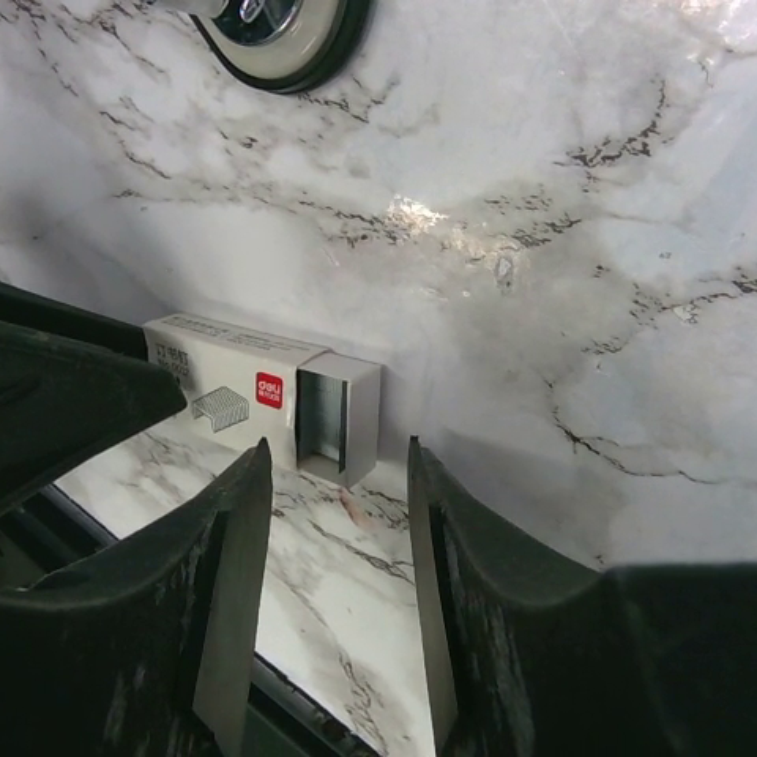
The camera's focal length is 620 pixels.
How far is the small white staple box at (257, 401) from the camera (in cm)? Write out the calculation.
Real size ≈ 3.1 cm
Edges: (243, 448), (277, 337)
Size in pixels = √((277 - 243)² + (448 - 337)²) = 116 px
Distance from the camera = focal length · real size / size in pixels = 620 · 3.1 / 116 = 16.6 cm
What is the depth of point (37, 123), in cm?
19.1
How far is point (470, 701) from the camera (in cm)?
6.9
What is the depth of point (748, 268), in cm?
10.8
